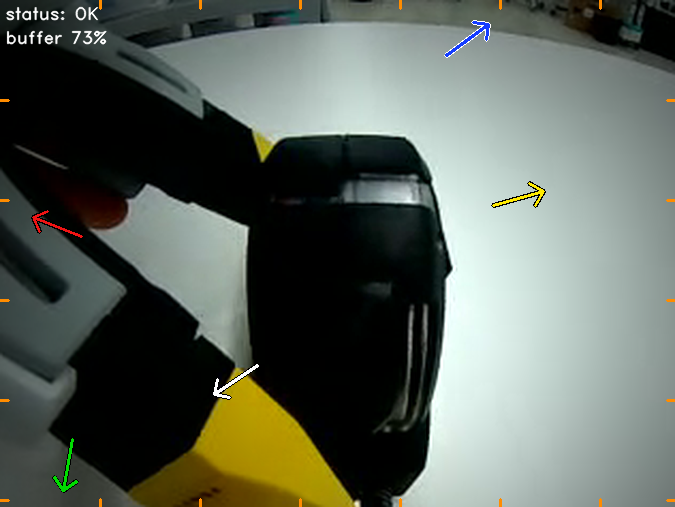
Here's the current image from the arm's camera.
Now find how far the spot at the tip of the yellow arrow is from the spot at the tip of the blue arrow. I get 364 cm.
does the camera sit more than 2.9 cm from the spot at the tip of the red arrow Yes.
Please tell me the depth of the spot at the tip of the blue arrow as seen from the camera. The spot at the tip of the blue arrow sits about 319 cm away.
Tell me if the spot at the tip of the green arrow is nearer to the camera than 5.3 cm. No.
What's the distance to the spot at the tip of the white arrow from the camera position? Its depth is about 7 cm.
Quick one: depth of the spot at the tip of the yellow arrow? 24 cm.
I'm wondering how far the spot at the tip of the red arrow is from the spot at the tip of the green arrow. Around 12 cm.
